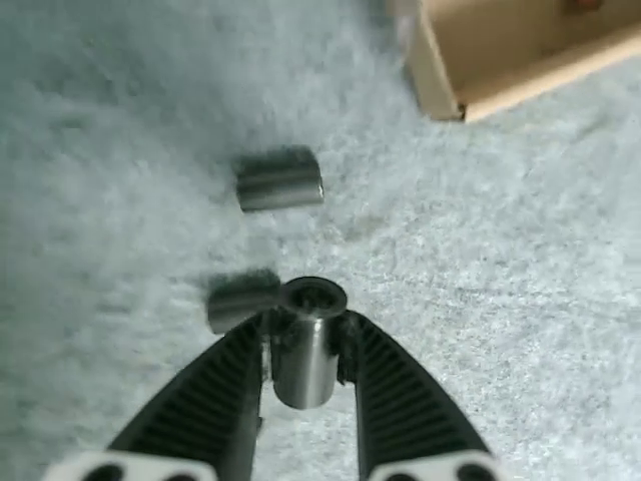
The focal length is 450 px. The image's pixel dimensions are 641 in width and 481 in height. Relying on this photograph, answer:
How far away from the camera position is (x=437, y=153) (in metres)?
0.19

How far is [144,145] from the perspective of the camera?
0.19m

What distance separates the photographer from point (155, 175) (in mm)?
193

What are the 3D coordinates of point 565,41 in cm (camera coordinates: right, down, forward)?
(9.3, -8.0, 18.0)

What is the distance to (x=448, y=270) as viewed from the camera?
0.21 m

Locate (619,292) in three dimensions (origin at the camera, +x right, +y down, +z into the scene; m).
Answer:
(0.136, 0.024, 0.214)

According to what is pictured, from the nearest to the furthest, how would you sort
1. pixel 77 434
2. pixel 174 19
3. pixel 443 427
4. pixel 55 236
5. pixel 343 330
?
pixel 443 427, pixel 343 330, pixel 174 19, pixel 55 236, pixel 77 434

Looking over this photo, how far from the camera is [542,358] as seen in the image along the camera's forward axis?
0.22 meters

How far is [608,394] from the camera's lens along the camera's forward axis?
0.750 feet

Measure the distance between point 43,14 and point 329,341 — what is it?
171 mm

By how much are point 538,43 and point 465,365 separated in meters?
0.15

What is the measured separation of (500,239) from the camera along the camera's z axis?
206mm

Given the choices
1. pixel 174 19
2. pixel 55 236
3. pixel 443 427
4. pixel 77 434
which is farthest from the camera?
pixel 77 434

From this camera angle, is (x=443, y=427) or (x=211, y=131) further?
(x=211, y=131)

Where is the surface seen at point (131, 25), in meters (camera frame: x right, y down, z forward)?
(-0.078, -0.084, 0.177)

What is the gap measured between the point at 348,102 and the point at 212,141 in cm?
5.9

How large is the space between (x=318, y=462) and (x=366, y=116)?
173 mm

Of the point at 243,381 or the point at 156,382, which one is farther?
the point at 156,382

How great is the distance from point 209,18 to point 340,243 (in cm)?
10.5

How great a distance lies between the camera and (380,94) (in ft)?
0.61

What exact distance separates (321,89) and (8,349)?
18.8 centimetres

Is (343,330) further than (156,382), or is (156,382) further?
(156,382)

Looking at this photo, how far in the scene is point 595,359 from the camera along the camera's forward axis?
22.3cm
